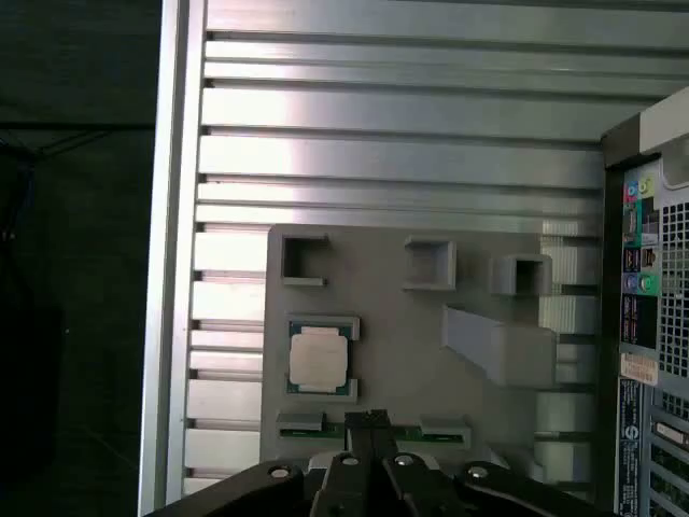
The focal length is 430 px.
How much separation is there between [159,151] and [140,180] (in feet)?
3.155

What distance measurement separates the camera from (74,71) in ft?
3.981

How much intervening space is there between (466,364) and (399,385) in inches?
2.18

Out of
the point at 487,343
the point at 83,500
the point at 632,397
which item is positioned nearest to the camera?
the point at 487,343

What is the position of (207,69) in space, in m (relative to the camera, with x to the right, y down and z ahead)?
(-0.112, -0.161, 0.353)

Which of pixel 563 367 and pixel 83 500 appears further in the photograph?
pixel 83 500

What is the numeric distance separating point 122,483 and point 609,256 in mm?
1325

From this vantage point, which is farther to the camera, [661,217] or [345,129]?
[345,129]

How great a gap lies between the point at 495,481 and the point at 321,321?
0.765 ft

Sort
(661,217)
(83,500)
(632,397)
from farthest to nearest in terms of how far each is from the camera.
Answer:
1. (83,500)
2. (632,397)
3. (661,217)

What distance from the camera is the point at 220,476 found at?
1.126 ft

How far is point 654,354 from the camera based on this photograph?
0.292 m

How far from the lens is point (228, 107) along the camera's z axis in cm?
35.2

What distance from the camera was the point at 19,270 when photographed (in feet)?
3.897

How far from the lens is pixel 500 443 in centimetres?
33.6

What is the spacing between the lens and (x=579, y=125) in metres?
0.350

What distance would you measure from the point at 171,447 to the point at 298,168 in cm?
24.9

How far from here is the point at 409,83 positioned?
352 millimetres

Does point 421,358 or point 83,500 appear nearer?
point 421,358

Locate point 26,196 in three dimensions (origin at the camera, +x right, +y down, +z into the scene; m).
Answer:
(-0.861, -0.181, 1.151)

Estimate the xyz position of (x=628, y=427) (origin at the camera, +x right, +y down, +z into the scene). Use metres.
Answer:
(0.220, 0.126, 0.325)

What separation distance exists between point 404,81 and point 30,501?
1.471 m

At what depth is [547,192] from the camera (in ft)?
1.146
